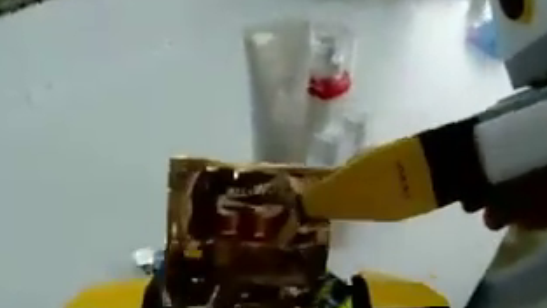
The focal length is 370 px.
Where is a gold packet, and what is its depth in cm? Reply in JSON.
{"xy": [238, 258], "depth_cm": 13.0}
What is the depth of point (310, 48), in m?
0.264
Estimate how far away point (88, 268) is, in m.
0.290
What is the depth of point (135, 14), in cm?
79.7
